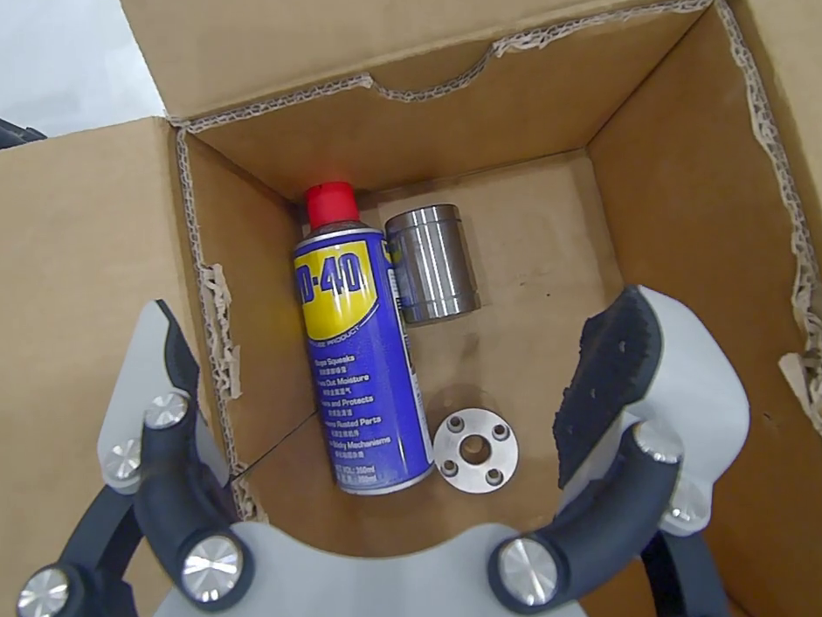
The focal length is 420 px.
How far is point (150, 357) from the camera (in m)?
0.097
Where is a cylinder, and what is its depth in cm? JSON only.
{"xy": [428, 251], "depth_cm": 25.6}
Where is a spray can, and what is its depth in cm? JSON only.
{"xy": [370, 402], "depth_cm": 24.6}
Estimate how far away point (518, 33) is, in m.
0.156
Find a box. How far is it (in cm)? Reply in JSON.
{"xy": [518, 33], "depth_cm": 15.6}
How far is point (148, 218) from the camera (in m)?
0.167
